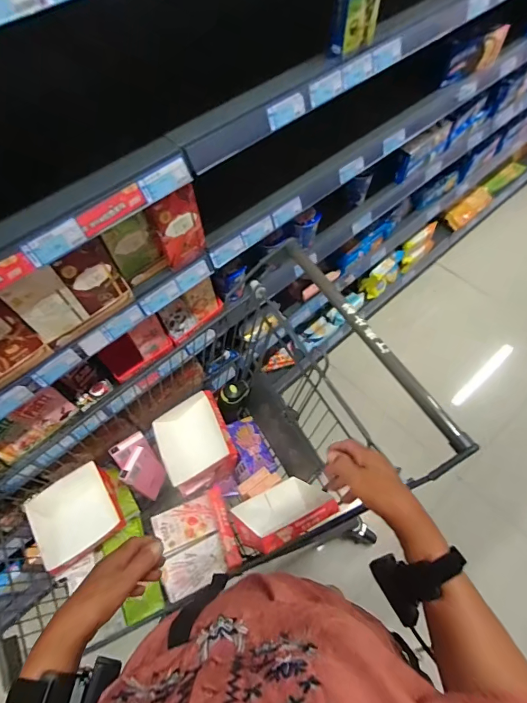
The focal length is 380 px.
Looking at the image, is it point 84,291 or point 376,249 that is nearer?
point 84,291

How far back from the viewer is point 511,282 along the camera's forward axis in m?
2.12

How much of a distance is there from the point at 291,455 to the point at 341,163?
685mm

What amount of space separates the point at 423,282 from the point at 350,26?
1827 mm

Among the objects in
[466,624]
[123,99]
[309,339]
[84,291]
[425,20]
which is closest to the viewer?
[466,624]

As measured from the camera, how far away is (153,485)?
38.73 inches

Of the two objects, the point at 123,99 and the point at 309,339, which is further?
the point at 309,339

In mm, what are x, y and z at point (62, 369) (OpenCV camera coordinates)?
(-369, 34, 706)

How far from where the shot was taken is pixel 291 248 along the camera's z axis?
2.576 feet

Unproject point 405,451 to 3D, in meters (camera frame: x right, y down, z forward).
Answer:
(0.549, 0.387, 1.492)

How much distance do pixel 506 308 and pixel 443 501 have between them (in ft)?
4.20

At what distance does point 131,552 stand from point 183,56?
45.39 inches

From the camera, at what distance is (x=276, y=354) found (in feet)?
4.56

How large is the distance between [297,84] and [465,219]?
138.7 cm

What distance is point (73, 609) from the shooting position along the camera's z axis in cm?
42.3

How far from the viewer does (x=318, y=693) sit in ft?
0.78

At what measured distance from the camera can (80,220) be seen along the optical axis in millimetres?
556

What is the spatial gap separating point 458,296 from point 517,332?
36.3cm

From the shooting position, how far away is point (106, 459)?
96.8 cm

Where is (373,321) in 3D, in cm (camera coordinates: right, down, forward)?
(67.4, -18.7, 236.3)

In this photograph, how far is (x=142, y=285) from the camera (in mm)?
750

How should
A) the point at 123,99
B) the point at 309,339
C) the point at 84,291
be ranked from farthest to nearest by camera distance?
the point at 309,339 > the point at 123,99 > the point at 84,291

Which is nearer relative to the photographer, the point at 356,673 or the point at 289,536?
the point at 356,673
